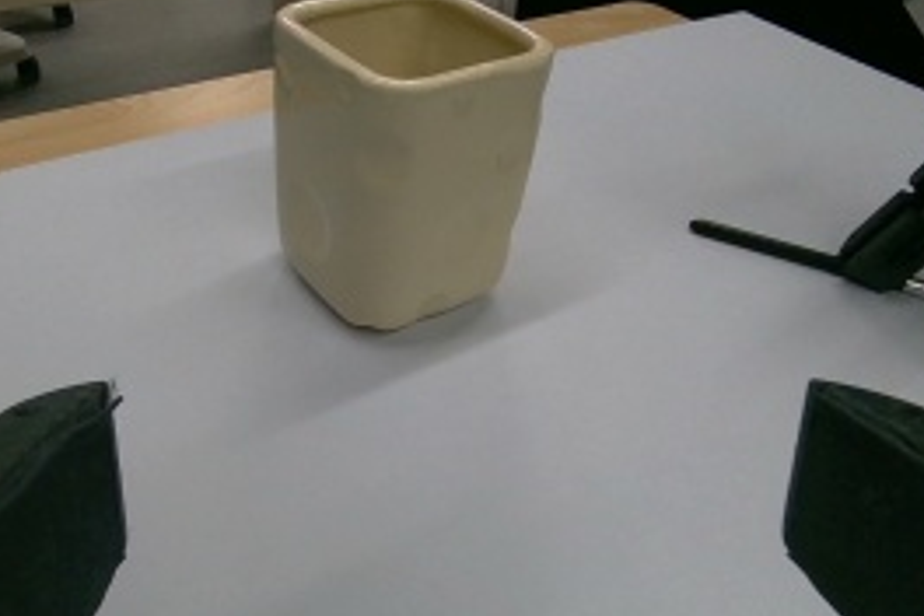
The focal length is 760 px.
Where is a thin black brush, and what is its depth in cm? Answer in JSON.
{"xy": [764, 246], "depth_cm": 37.5}
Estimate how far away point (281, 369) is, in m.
0.294
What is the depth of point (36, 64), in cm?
177.3
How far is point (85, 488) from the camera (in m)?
0.084
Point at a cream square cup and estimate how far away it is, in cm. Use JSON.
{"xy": [414, 152], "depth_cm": 25.0}
